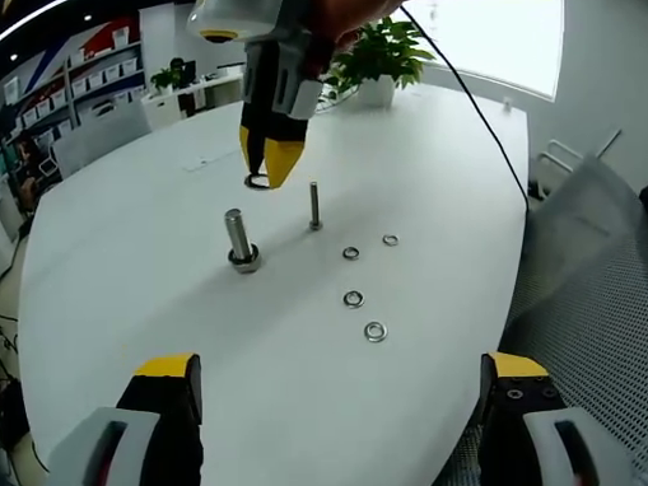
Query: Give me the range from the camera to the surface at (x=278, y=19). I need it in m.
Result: 0.127
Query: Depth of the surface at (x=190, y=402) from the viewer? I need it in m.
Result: 0.074
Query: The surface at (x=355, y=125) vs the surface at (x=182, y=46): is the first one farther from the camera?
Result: Nope
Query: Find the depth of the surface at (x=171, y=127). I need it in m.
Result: 0.838
